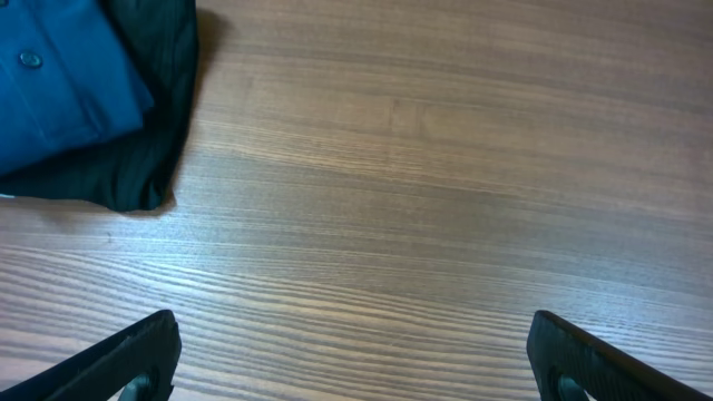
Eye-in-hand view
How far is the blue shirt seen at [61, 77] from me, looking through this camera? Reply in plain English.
28.2cm.
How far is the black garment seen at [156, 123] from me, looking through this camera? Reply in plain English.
34.9cm.
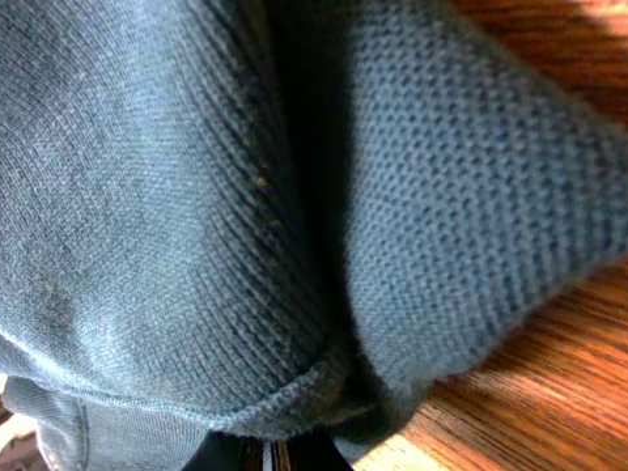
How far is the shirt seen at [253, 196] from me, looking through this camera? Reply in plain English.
6.7cm.
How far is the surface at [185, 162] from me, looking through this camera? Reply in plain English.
6.9cm.
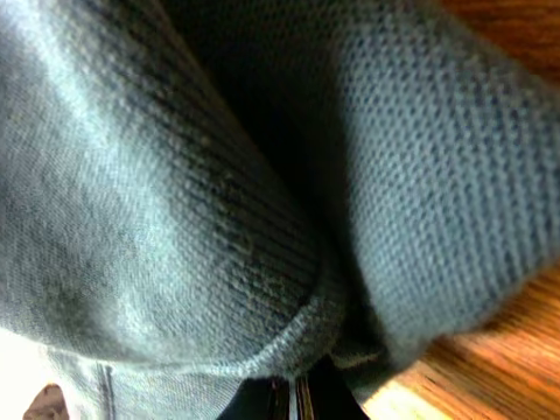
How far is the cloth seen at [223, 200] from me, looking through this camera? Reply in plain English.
7.4cm.
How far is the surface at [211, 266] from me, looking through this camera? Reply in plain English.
7.6cm.
